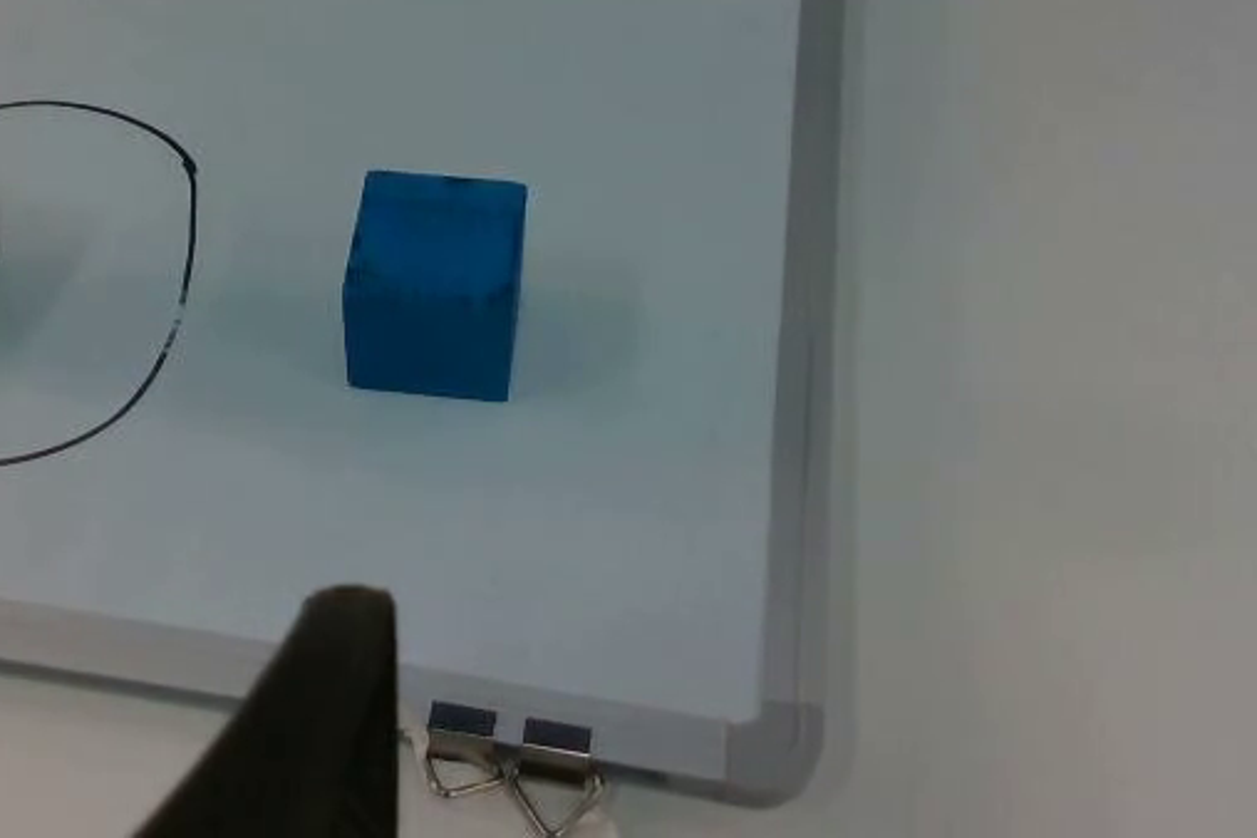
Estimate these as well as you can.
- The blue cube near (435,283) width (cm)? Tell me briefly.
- Measured across, the blue cube near (435,283) comes to 5.0 centimetres.
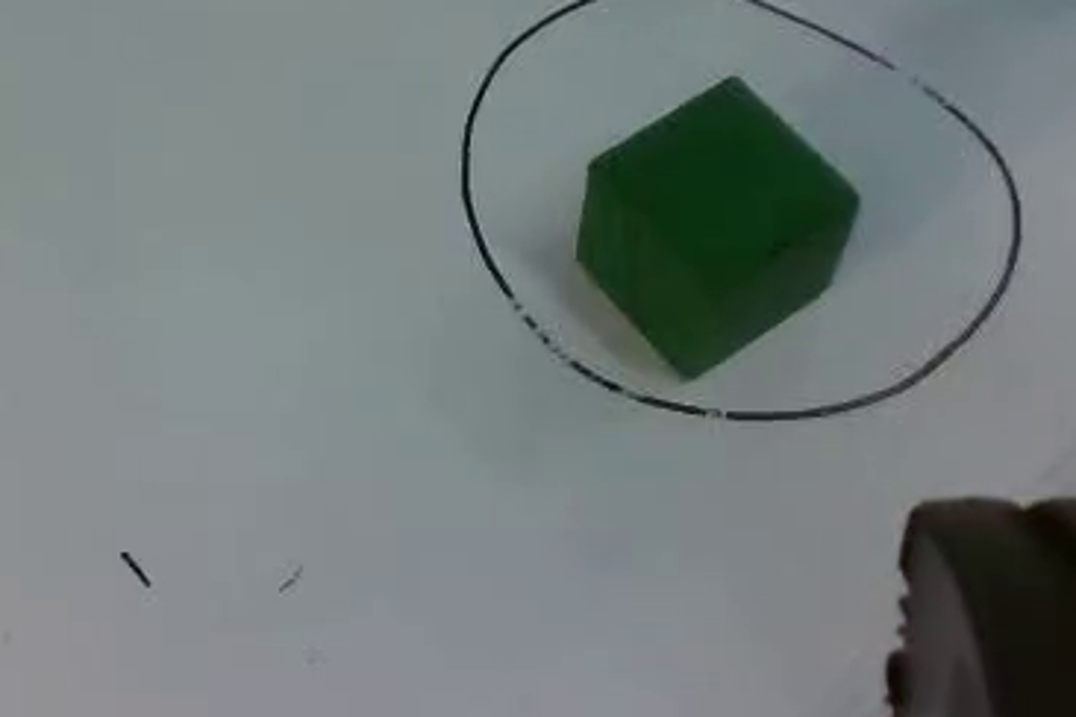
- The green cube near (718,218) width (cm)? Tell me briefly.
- Measured across, the green cube near (718,218) comes to 6.9 centimetres.
